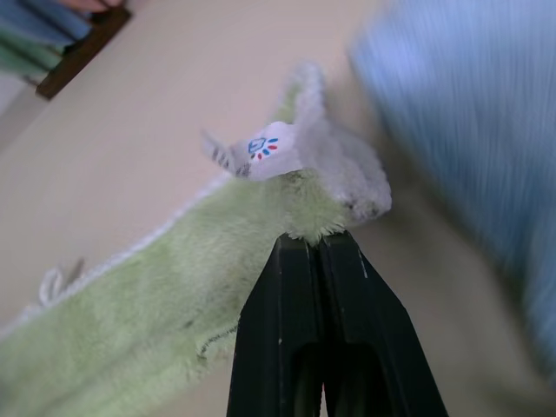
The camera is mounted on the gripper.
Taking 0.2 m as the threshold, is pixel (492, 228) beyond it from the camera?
no
